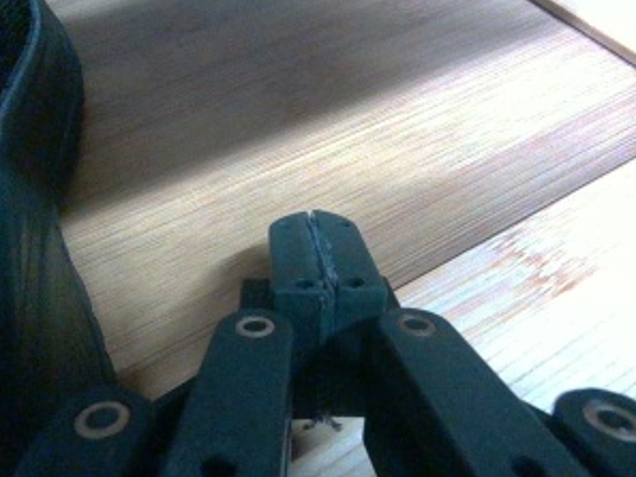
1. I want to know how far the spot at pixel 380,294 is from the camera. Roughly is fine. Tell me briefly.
Around 0.08 m.
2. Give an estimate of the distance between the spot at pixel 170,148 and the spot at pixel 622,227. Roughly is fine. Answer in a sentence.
They're about 0.13 m apart.
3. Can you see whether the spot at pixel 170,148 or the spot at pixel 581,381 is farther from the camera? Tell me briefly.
Probably the spot at pixel 170,148.
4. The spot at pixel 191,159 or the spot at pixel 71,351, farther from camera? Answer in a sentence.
The spot at pixel 191,159 is further away.
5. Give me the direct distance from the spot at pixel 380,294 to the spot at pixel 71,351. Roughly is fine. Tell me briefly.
About 0.06 m, straight-line.
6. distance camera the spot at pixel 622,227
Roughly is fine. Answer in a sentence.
It's roughly 0.13 m from the lens.
